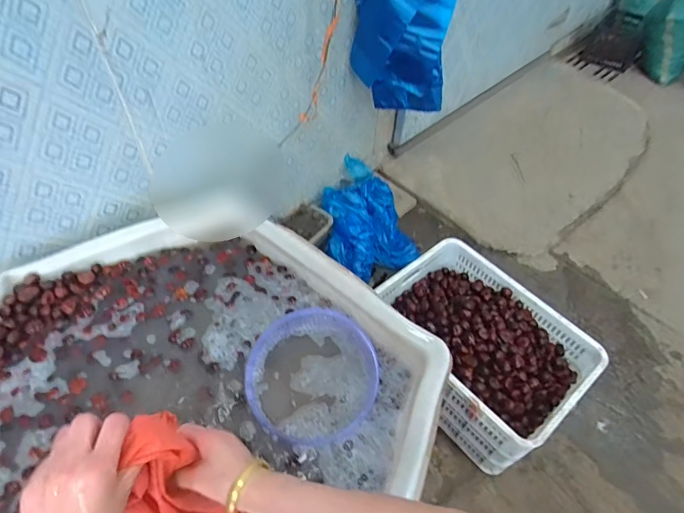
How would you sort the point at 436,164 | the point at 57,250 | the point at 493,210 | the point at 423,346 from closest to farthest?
the point at 423,346
the point at 57,250
the point at 493,210
the point at 436,164

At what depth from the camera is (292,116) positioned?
1.553 m

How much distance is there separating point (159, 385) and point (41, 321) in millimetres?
365

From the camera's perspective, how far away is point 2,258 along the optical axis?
3.703ft

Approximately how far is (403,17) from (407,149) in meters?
0.865

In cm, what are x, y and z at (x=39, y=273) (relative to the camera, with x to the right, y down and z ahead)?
(-78.5, 4.3, 110.8)

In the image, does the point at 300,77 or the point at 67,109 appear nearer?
the point at 67,109

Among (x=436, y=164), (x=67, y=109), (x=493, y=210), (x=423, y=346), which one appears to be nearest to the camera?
(x=423, y=346)

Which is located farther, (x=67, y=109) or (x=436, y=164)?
(x=436, y=164)

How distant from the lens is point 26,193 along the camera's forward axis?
42.09 inches

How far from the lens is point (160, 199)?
4.498 feet

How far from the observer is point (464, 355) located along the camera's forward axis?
1.280 meters

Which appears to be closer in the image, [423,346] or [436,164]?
[423,346]

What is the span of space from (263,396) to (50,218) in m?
0.766

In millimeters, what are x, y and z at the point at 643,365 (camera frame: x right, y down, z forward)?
(1144, 414, 1622)

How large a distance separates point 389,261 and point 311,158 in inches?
22.08

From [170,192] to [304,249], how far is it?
595mm

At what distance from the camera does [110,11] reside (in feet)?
3.109

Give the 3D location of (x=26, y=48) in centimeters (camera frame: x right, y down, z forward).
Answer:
(-65.6, -43.1, 88.8)

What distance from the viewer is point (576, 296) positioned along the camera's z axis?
1825mm

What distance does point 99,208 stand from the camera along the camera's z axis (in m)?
1.234

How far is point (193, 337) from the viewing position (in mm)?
1035

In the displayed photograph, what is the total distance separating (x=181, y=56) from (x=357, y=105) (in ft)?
2.686
